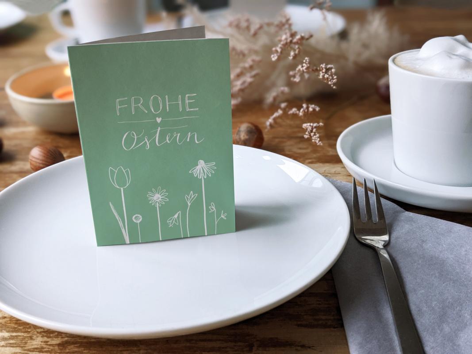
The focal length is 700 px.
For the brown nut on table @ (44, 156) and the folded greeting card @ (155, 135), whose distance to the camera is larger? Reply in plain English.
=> The brown nut on table, it's more distant.
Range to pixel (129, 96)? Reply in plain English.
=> Pixel (129, 96) sits about 17.9 in away.
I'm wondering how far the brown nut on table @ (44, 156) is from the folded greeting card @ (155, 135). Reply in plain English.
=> Somewhere around 6.6 in.
